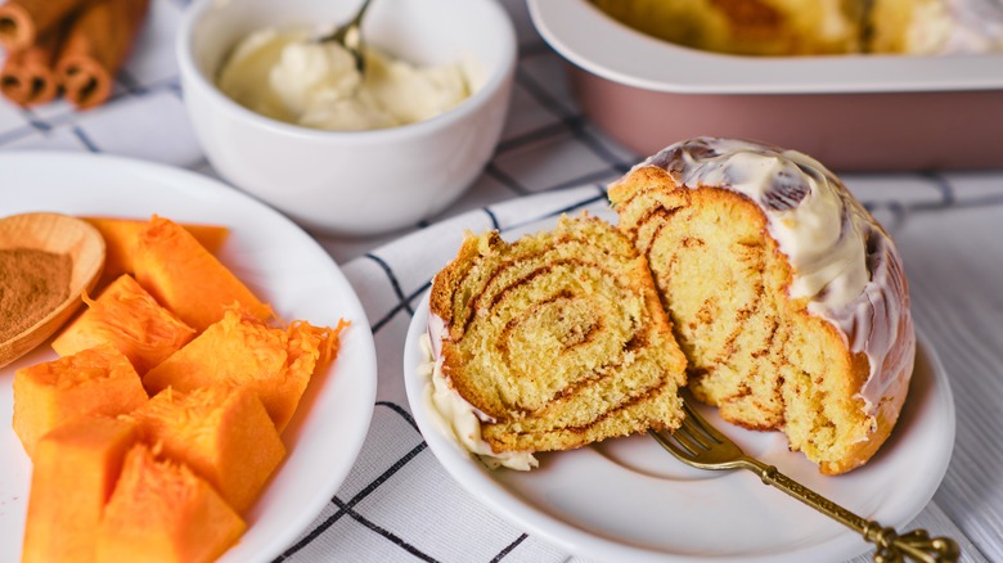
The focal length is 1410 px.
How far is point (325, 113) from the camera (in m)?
0.412
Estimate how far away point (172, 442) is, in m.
0.319
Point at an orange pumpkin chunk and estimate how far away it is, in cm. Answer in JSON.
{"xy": [251, 360], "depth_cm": 34.6}
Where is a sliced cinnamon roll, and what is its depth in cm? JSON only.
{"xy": [777, 292], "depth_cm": 33.9}
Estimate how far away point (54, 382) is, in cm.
32.9
